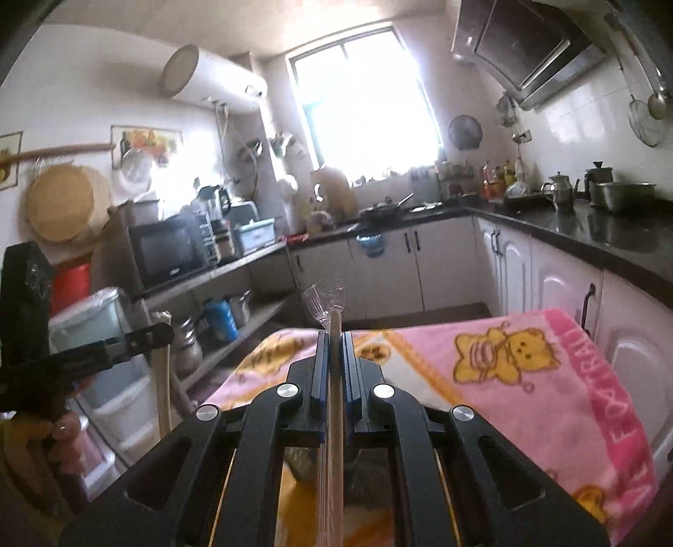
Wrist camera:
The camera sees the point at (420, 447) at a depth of 0.05 metres.
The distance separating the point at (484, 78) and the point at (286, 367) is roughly 2.46 metres.
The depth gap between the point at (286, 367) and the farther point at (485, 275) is 0.82 metres.
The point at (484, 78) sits 1.40 metres from the camera.
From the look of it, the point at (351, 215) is 2.16 metres from the camera.
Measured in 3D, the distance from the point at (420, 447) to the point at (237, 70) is 2.16 metres.
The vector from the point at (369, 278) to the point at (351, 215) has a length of 0.69 metres.
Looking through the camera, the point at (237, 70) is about 1.35 metres away.
